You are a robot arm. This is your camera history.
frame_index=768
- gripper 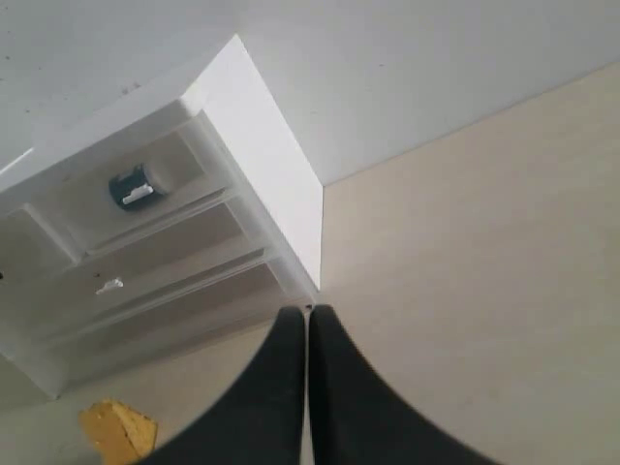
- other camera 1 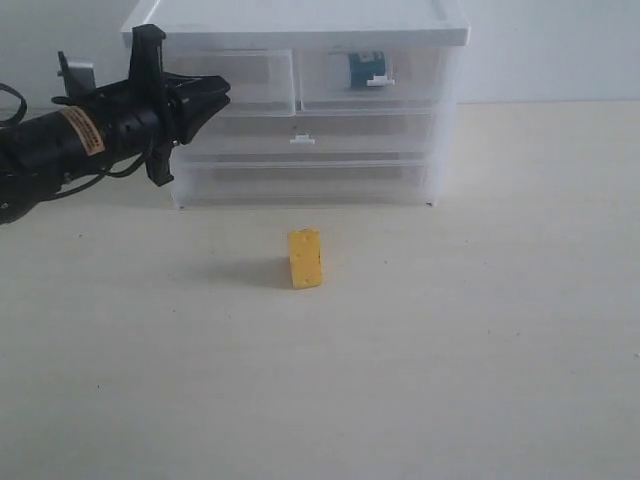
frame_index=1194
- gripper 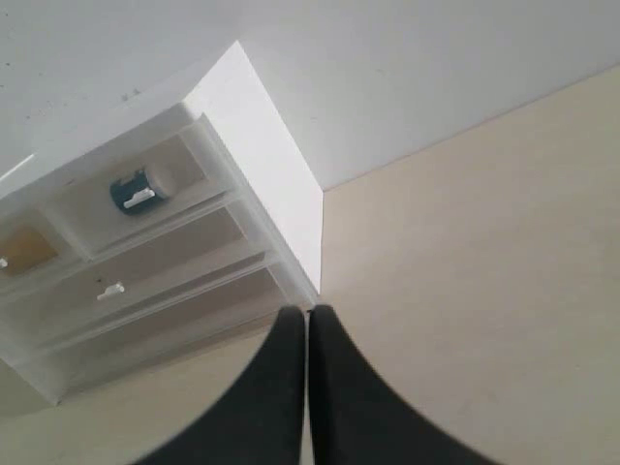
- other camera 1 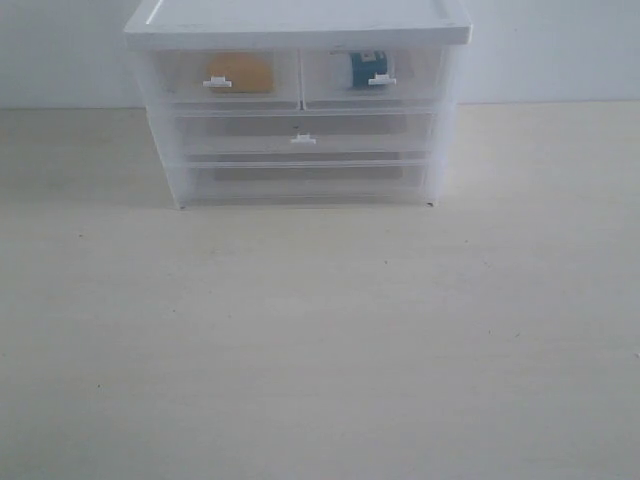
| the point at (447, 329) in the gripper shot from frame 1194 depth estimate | 0.379 meters |
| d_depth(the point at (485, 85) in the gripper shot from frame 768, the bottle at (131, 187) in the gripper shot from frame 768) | 0.162 meters |
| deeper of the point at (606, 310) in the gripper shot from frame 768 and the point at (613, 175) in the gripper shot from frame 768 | the point at (613, 175) in the gripper shot from frame 768 |
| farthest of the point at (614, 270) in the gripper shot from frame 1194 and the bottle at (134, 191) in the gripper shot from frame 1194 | the bottle at (134, 191) in the gripper shot from frame 1194 |
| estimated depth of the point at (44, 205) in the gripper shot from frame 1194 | 0.440 meters |
